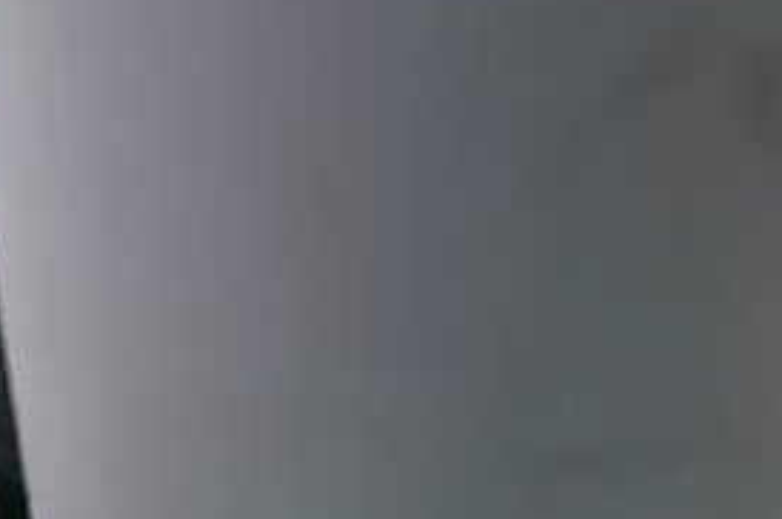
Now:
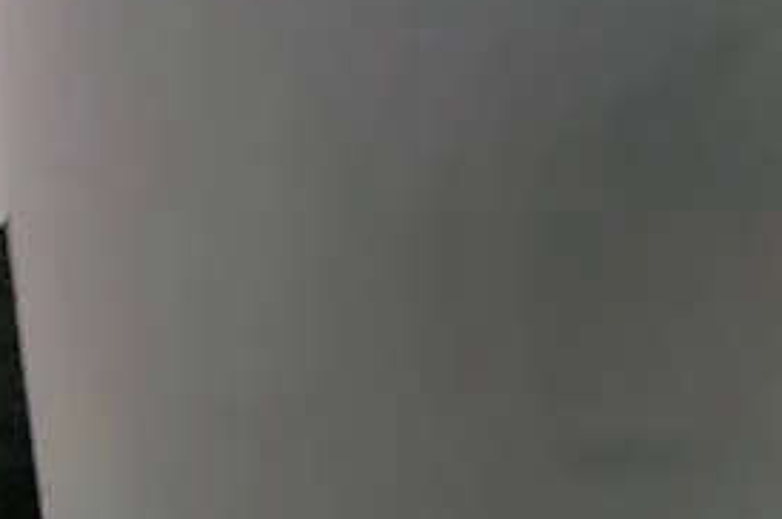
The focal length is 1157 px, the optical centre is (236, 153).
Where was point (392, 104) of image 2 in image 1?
out of view
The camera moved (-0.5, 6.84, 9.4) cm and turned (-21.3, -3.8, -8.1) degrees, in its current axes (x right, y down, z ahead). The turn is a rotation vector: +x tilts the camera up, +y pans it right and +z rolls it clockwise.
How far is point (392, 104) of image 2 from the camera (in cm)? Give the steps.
In image 1: out of view, so can't triangulate
Estimated depth ≈ 5.1 cm
